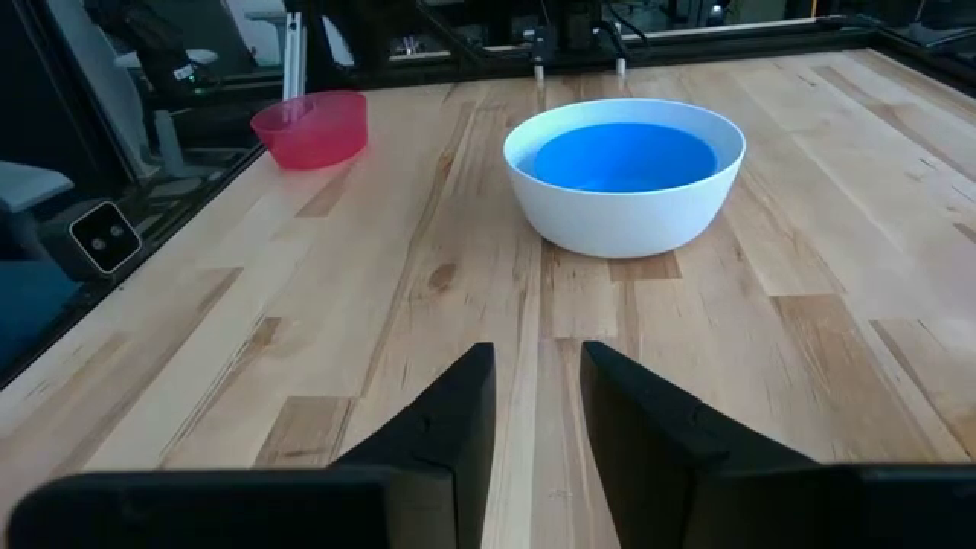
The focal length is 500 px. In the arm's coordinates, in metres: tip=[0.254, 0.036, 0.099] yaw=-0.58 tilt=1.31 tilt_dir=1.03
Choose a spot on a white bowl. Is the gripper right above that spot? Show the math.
White bowl: at (601, 223)
Where the gripper would land: below the picture
Error right in the picture ≈ 0.044 m
Error up in the picture ≈ 0.184 m
Picture right, in the arm's axes = (cos(yaw), sin(yaw)) = (cos(-0.58), sin(-0.58)) = (0.836, -0.548)
Picture up, in the arm's axes = (-sin(yaw), cos(yaw)) = (0.548, 0.836)
Move = error right · picture right + error up · picture up = 0.044 · (0.836, -0.548) + 0.184 · (0.548, 0.836) = (0.138, 0.130) m
New position = tip + move = (0.254, 0.036) + (0.138, 0.130) = (0.392, 0.166) m
Length of the move = √(0.138² + 0.130²) = 0.190 m
Lined up (within 0.02 m)? 0.190 ≥ 0.02, so no
